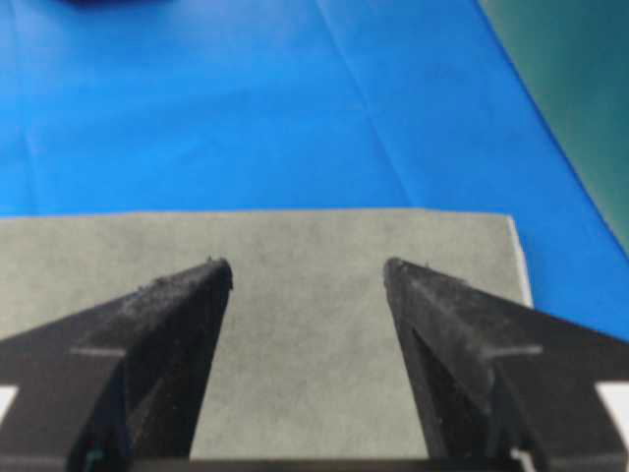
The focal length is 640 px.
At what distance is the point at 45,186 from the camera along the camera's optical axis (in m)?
0.449

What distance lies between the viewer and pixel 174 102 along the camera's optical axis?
19.90 inches

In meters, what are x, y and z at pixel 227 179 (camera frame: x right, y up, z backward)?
(-0.060, 0.047, -0.459)

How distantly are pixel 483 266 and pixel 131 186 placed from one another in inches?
9.75

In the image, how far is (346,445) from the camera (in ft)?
1.126

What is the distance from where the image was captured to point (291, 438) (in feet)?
1.129

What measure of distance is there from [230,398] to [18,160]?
247mm

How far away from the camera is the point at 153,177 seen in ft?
1.501

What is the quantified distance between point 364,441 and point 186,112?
289mm

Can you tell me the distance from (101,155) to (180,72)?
102mm

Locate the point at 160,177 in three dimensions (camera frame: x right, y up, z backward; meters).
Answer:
(-0.107, 0.049, -0.458)

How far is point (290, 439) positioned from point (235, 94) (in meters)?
0.285

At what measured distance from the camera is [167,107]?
1.647 feet

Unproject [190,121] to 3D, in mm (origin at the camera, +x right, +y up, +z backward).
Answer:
(-93, 96, -494)

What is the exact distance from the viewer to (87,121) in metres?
0.488

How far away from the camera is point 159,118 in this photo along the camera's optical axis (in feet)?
1.626

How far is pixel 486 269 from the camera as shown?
16.13 inches
